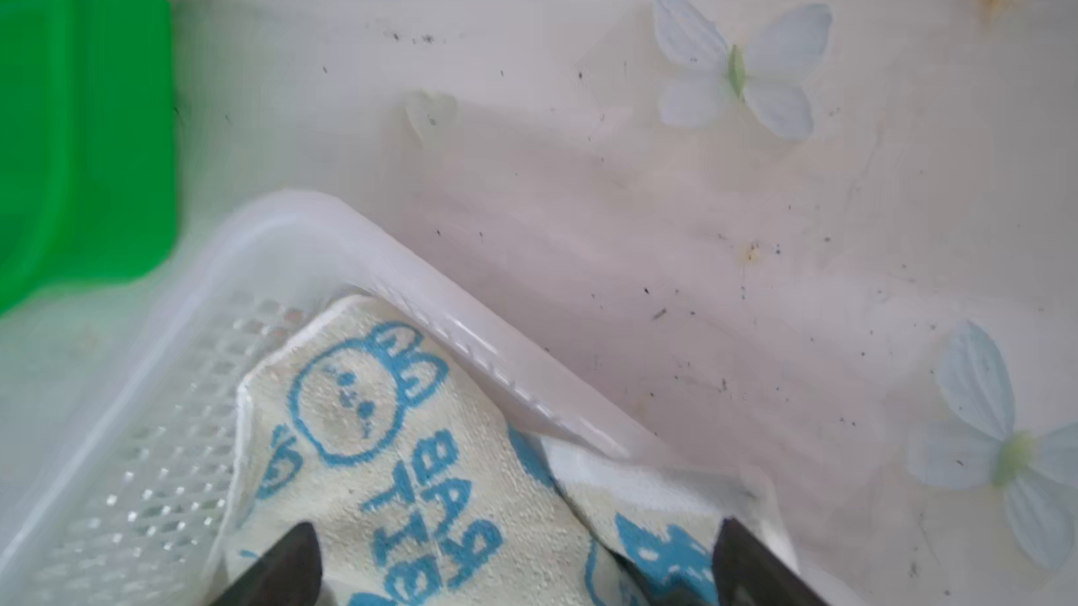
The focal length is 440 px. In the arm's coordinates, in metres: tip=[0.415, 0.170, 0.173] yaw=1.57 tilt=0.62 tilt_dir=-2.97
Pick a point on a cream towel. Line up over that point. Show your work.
Cream towel: at (375, 456)
Where the gripper would land: (536, 460)
Error right in the image ≈ -0.068 m
Error up in the image ≈ 0.000 m
Image right, in the arm's axes = (cos(yaw), sin(yaw)) = (cos(1.57), sin(1.57)) = (0.001, 1.000)
Image up, in the arm's axes = (-sin(yaw), cos(yaw)) = (-1.000, 0.001)
Move = error right × image right + error up × image up = -0.068 × (0.001, 1.000) + 0.000 × (-1.000, 0.001) = (0.000, -0.068) m
New position = tip + move = (0.415, 0.170) + (0.000, -0.068) = (0.415, 0.102) m
Length of the move = √(0.000² + (-0.068)²) = 0.068 m
Lined up before moving (within 0.02 m)? 0.068 ≥ 0.02, so no
